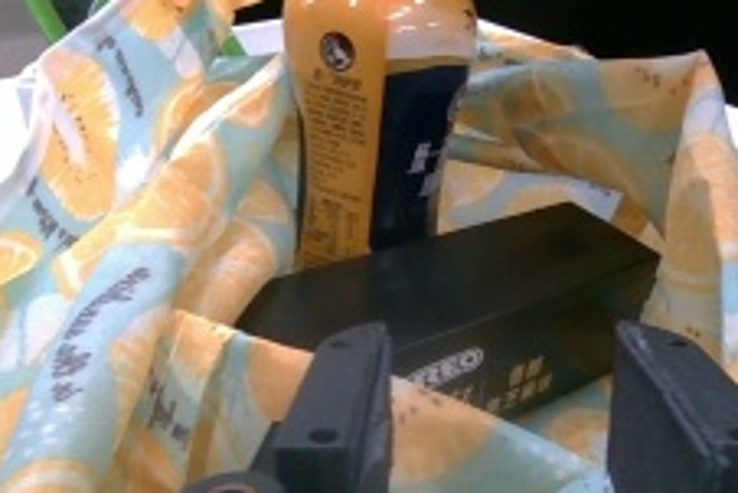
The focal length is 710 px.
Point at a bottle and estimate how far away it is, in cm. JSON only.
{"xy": [380, 17], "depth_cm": 19.4}
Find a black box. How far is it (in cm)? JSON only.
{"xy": [497, 295], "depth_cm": 22.1}
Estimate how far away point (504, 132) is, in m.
0.277
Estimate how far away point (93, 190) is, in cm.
18.3
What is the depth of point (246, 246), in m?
0.197
